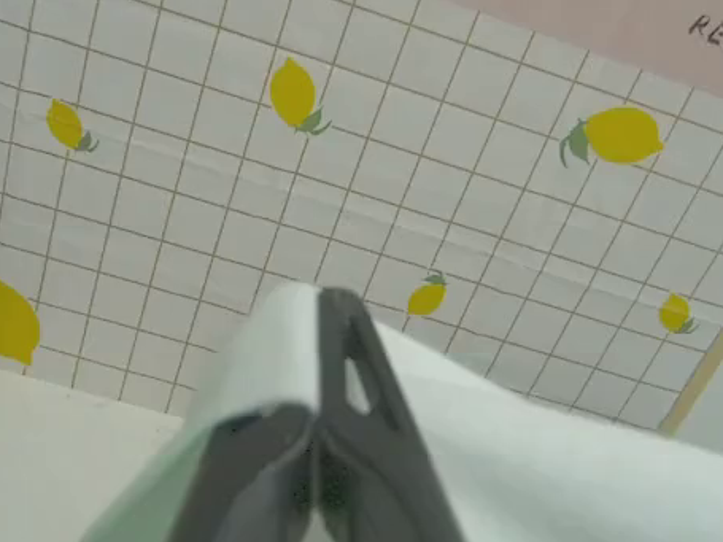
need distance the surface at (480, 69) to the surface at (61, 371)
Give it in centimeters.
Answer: 50
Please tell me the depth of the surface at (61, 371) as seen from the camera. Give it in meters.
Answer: 0.77
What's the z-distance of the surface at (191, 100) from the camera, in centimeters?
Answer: 66
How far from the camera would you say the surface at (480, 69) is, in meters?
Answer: 0.67
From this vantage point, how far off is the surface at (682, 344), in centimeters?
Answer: 80
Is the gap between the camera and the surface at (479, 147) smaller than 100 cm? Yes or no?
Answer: yes
